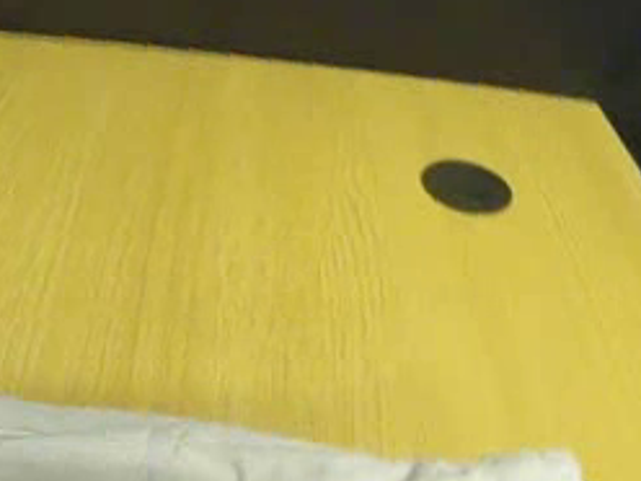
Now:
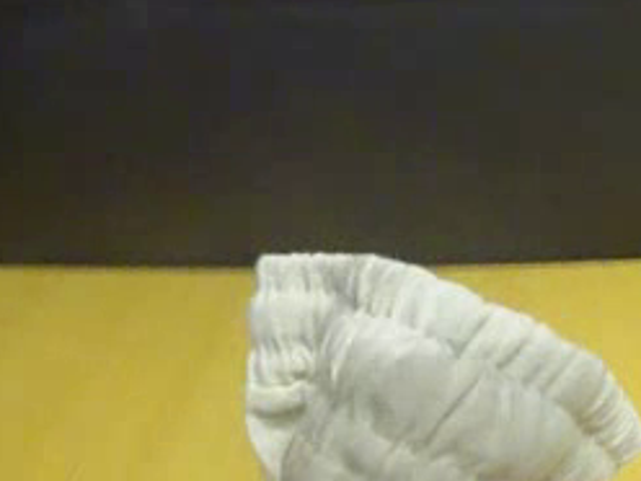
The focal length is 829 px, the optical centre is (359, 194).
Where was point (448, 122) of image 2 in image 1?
out of view
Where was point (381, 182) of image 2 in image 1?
out of view
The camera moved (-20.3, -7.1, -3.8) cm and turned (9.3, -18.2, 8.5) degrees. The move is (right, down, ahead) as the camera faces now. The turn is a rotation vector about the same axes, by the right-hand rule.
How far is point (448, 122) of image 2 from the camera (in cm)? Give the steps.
Same point in image 1: out of view, so can't triangulate
Depth by eye ≈ 59.1 cm
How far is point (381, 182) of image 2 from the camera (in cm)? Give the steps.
Same point in image 1: out of view, so can't triangulate
Depth by eye ≈ 63.0 cm
